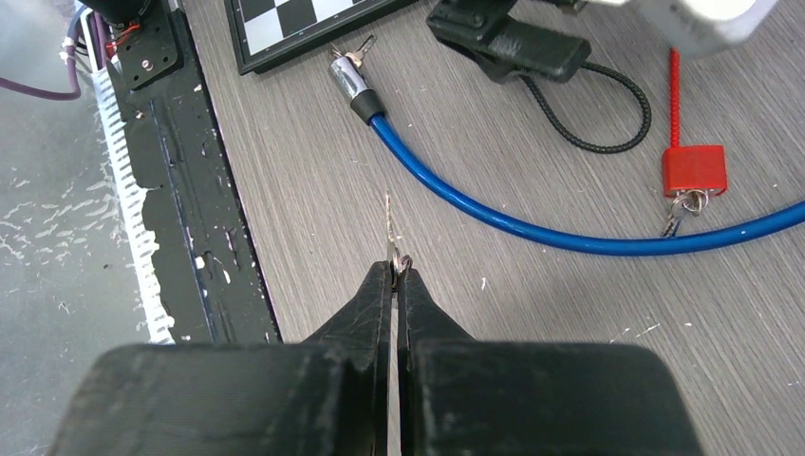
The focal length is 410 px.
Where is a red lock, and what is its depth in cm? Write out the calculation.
Location: (694, 163)
Edges: (693, 145), (695, 189)
Apparent span = √((695 - 693)² + (189 - 145)²) = 44 px
Real span ≈ 3.0 cm
Distance from the camera = focal length × real span / apparent span = 410 × 3.0 / 44 = 28.0 cm
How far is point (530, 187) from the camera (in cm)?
31.2
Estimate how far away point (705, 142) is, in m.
0.28
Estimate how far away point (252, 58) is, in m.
0.38
